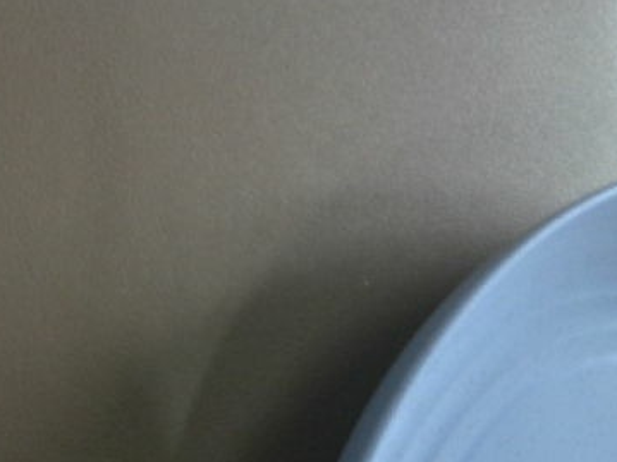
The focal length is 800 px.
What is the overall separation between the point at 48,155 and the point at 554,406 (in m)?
0.131

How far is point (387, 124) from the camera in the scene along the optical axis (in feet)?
0.600

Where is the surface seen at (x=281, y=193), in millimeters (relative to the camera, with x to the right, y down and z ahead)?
(-6, -8, 169)

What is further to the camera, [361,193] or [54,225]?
[361,193]

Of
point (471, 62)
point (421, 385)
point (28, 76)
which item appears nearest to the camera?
point (28, 76)

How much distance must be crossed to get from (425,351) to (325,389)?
0.026 meters

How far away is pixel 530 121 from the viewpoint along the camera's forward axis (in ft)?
0.673

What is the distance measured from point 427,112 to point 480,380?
62 mm

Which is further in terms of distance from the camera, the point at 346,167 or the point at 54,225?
the point at 346,167

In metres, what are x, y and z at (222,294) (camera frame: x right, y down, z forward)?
(-0.017, 0.013, 0.161)

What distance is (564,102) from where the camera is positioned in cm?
21.1

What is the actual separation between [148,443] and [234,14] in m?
0.088

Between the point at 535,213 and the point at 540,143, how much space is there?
18 mm

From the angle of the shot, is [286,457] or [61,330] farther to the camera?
[286,457]

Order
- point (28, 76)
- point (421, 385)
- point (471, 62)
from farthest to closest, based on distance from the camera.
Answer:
1. point (471, 62)
2. point (421, 385)
3. point (28, 76)

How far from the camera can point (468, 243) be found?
0.195m

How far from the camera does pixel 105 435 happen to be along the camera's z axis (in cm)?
14.8

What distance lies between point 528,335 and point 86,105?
0.110 meters

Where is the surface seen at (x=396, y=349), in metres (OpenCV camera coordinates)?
(0.020, 0.027, 0.183)

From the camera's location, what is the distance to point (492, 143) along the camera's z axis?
199mm

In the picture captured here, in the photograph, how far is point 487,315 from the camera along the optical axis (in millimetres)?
176

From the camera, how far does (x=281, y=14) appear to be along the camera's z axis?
0.170m

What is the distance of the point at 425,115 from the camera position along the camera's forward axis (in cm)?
18.9
